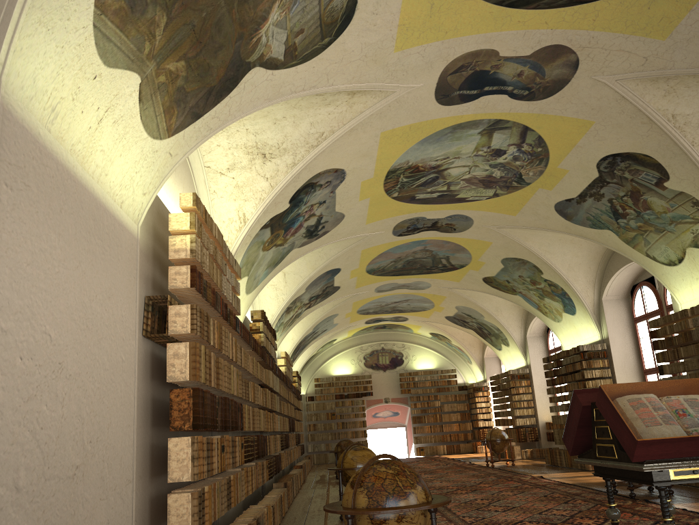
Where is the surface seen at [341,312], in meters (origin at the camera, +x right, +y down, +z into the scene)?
(-0.36, 1.77, 28.11)

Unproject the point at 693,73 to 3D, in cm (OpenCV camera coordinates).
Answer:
(564, -329, 990)

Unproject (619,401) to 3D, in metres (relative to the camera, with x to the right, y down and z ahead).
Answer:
(2.68, 1.26, 6.00)

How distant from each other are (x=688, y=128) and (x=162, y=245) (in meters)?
9.67

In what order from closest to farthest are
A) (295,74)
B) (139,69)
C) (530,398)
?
1. (139,69)
2. (295,74)
3. (530,398)

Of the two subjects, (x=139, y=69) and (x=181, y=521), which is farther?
(x=181, y=521)

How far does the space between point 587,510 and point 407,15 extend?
8.84m

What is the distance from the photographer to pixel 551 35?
9.53 m

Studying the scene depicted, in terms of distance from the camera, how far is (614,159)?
12.9 meters

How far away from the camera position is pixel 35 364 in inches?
174

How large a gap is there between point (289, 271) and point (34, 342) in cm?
1420

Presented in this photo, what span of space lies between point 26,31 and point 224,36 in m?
2.74

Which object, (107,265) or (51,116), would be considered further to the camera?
(107,265)

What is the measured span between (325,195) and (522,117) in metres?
4.40

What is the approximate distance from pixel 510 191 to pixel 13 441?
13.5 meters

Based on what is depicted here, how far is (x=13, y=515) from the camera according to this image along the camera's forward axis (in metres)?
3.98

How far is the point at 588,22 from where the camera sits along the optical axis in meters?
9.21

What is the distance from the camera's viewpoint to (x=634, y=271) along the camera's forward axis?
18589 millimetres

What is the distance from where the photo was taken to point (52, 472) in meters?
4.56

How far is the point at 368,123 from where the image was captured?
36.3 ft

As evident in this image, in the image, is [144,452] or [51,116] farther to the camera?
[144,452]

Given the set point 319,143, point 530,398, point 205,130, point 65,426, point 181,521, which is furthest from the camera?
point 530,398

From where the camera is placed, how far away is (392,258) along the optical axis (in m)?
21.3
